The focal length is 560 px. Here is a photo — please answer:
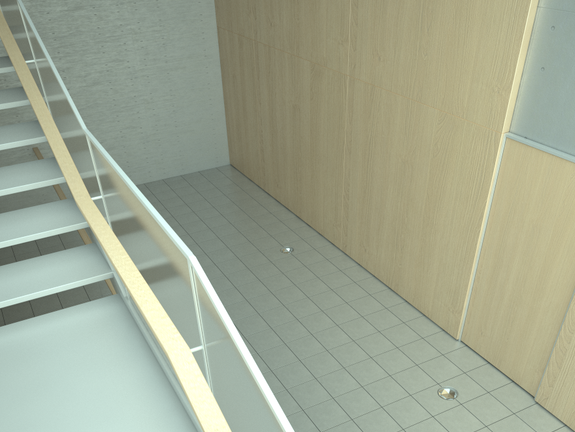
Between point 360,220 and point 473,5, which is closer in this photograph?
point 473,5

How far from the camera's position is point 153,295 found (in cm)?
221

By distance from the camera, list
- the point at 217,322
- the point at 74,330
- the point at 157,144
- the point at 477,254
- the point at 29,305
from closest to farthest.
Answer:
the point at 217,322 → the point at 74,330 → the point at 477,254 → the point at 29,305 → the point at 157,144

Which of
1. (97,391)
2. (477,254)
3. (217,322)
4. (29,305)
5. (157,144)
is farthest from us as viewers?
(157,144)

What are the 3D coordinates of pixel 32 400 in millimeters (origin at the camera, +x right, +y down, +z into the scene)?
(-1351, 938, 2779)

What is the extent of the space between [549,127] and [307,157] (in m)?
3.71

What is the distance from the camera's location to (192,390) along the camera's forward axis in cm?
177

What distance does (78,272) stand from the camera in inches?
146

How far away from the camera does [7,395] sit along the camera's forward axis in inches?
111

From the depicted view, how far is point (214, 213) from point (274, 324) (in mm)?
3045

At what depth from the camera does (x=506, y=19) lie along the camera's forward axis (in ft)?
15.3

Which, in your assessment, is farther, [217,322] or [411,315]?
[411,315]

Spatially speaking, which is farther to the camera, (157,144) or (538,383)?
(157,144)

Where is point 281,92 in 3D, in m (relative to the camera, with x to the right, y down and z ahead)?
(-0.08, -1.52, 8.10)

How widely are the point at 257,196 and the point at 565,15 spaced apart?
5.47m

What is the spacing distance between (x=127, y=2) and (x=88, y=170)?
608cm

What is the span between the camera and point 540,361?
15.6 feet

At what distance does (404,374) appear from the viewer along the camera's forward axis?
17.1ft

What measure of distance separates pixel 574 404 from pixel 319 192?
4.24m

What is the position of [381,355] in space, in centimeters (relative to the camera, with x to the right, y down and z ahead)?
(95, 136, 548)

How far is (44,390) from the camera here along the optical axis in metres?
2.85

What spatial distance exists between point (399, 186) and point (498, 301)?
64.9 inches

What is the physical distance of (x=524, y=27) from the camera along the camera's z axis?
4.54 m
